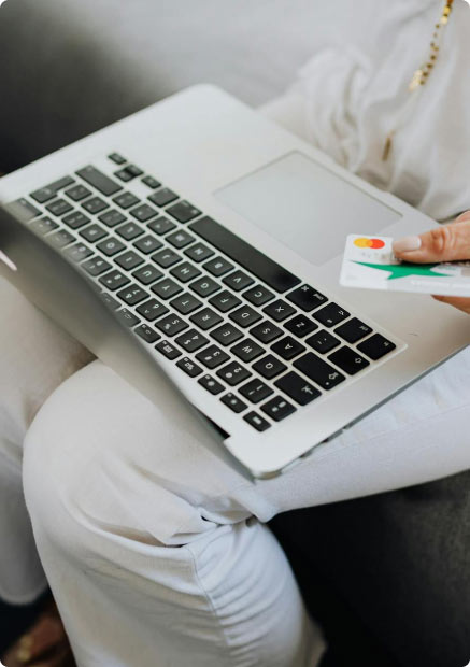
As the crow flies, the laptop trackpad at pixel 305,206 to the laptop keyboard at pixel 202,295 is 4 inches.
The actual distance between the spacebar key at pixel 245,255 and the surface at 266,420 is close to 5 inches.
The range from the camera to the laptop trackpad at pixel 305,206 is 36 inches.
